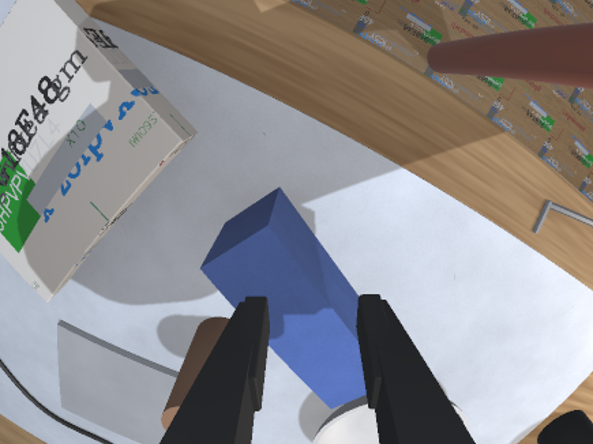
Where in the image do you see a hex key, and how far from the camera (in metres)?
[563, 211], 0.166 metres

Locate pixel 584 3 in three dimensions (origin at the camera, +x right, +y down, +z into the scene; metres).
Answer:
(0.933, -0.712, 0.853)

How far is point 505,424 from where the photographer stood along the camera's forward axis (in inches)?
9.17

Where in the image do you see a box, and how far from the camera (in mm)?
[55,138], 144 mm

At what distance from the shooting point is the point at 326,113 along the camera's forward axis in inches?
6.27

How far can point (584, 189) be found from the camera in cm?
109.6

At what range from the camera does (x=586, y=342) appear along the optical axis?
0.202 m

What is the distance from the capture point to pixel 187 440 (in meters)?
0.064

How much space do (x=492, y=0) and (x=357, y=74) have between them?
1.098 m

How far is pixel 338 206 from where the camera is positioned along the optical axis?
0.173 metres

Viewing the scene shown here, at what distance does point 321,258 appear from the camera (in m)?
0.167

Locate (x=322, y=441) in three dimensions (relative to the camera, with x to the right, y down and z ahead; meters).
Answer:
(0.016, 0.139, 0.214)

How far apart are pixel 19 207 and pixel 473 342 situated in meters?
0.258

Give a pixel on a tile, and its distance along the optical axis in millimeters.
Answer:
(112, 386), 224 millimeters

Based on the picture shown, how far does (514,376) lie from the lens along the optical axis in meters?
0.213

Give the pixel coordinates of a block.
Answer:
[295, 294]
